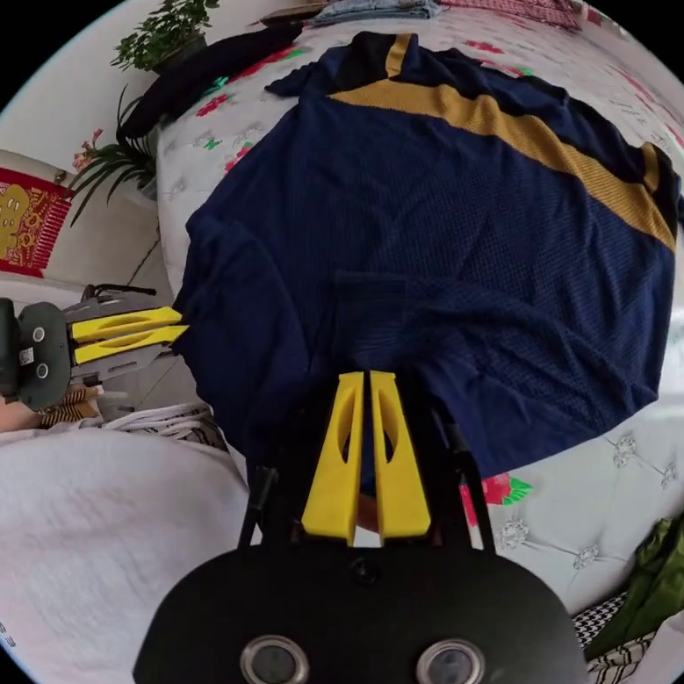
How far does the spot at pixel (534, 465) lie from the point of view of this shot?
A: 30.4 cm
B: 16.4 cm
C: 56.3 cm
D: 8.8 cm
B
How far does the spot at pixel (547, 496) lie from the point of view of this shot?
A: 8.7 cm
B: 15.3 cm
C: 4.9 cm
B
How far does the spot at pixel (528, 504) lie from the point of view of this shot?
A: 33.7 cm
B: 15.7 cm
B
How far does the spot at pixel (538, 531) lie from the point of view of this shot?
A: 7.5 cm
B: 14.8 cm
B
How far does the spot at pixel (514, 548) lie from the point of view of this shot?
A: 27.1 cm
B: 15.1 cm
B
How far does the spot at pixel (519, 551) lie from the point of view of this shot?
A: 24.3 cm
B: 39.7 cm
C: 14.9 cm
C
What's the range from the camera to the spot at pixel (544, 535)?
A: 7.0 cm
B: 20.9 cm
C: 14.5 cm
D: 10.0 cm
C
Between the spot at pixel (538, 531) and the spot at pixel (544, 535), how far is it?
1.2 cm.
